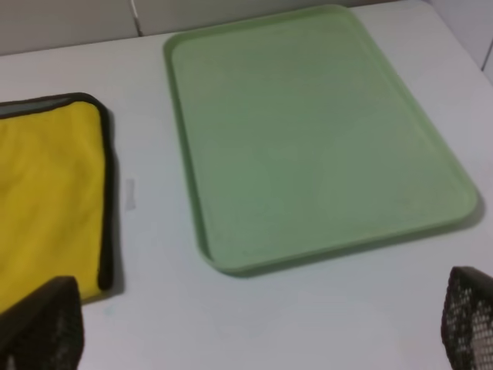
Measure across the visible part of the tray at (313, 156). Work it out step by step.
Physical size ≈ 26.4 cm
Edge pixels: (185, 159), (417, 104)
Size in pixels = sqrt((417 - 185)^2 + (159 - 104)^2) = 238 px
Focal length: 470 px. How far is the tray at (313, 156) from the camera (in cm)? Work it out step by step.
Depth = focal length * physical size / size in pixels = 470 * 26.4 / 238 = 52.1 cm
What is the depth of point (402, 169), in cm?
47.4
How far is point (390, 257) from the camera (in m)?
0.415
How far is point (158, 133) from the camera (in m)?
0.527
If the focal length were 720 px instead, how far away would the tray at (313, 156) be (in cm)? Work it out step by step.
Depth = focal length * physical size / size in pixels = 720 * 26.4 / 238 = 79.9 cm
